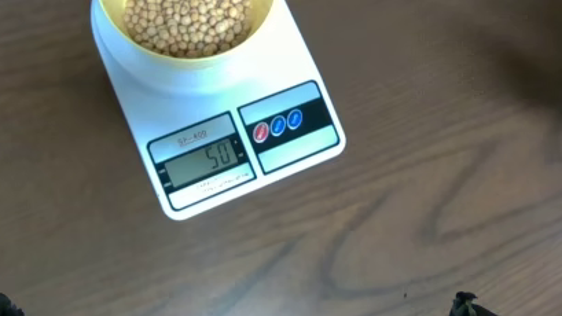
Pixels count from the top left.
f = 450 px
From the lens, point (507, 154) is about 0.400 meters away.
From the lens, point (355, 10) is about 0.401 meters away.
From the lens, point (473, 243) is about 0.376 meters away.
